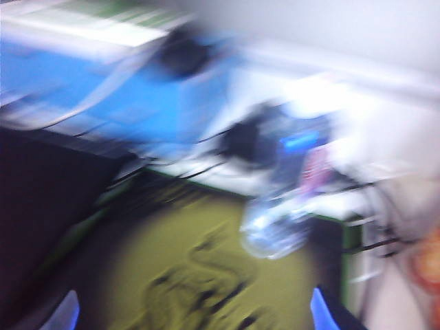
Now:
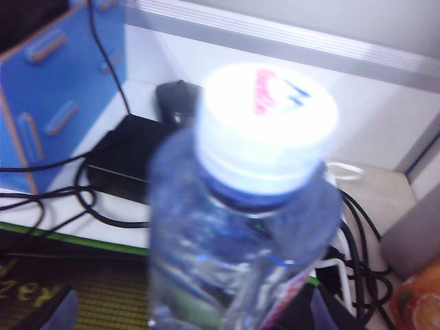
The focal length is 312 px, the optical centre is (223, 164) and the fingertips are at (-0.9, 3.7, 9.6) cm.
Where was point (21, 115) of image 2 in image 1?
[190, 108]
